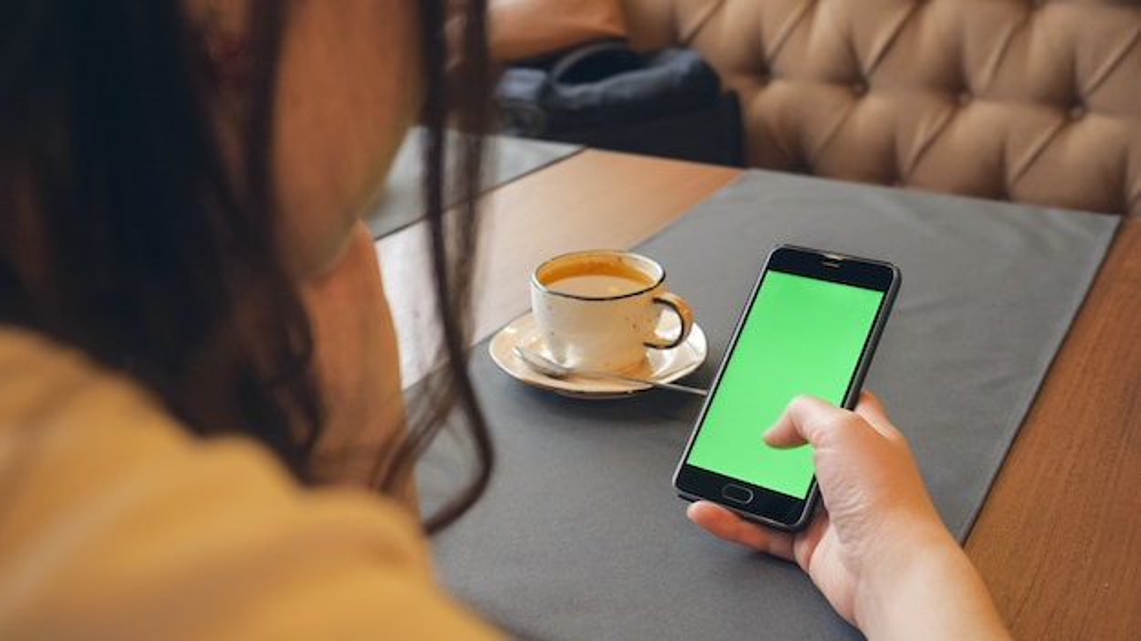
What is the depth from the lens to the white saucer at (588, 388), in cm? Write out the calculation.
Opposite edges: (488, 354), (706, 354)
True span parallel to the image plane ≈ 15.9 cm
Apparent span = 706 - 488 = 218 px
Focal length ≈ 1100 px
Depth = focal length * true span / apparent span = 1100 * 15.9 / 218 = 80.2 cm
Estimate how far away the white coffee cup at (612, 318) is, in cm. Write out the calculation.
Opposite edges: (532, 313), (692, 313)
True span parallel to the image plane ≈ 11.5 cm
Apparent span = 692 - 532 = 160 px
Depth = focal length * true span / apparent span = 1100 * 11.5 / 160 = 79.1 cm
